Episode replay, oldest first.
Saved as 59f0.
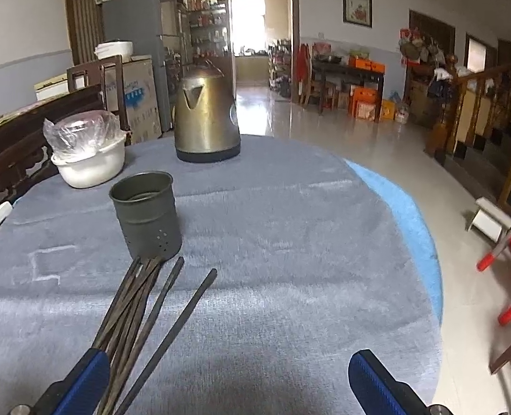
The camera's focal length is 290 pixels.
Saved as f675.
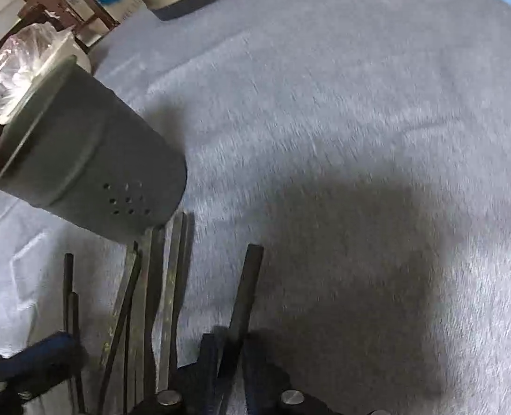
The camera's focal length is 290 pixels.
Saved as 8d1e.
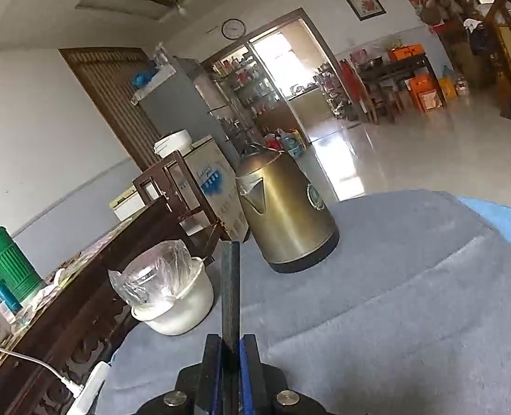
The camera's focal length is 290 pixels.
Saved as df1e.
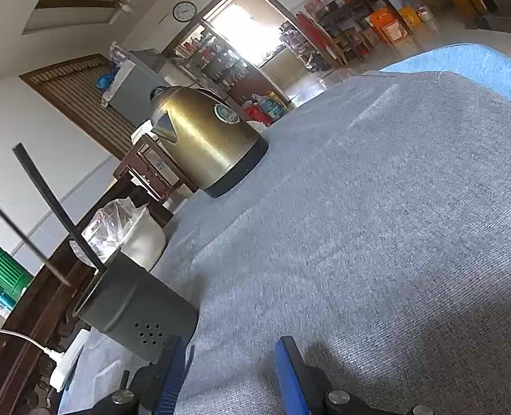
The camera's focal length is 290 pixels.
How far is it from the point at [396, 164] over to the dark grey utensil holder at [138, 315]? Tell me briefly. They're about 24.6 cm apart.
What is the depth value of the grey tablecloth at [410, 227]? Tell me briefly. 15.6 cm or so.
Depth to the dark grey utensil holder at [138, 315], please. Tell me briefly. Approximately 21.8 cm.
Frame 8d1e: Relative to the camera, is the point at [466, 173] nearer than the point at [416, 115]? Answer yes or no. Yes.
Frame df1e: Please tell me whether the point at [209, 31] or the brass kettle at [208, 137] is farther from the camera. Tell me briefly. The point at [209, 31] is more distant.
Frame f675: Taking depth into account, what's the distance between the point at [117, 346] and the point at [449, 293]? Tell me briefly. I get 17.8 cm.
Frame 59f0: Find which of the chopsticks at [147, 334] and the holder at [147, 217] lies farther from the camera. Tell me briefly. It's the holder.
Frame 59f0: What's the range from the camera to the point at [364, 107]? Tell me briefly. 375.0 cm or so.
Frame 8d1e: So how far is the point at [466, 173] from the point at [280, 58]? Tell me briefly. About 344.8 cm apart.
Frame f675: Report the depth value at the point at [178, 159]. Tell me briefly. The camera is 17.8 cm from the point at [178, 159].
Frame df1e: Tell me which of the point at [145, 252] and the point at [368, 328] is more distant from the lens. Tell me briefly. The point at [145, 252] is deeper.
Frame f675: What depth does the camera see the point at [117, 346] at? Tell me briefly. I'd estimate 14.2 cm.
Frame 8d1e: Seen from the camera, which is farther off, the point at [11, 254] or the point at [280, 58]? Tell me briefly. The point at [280, 58].
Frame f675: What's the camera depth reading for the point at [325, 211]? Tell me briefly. The depth is 13.7 cm.
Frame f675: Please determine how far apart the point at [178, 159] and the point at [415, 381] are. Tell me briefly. Roughly 17.7 cm in a straight line.
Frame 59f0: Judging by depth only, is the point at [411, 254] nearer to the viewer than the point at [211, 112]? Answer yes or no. Yes.
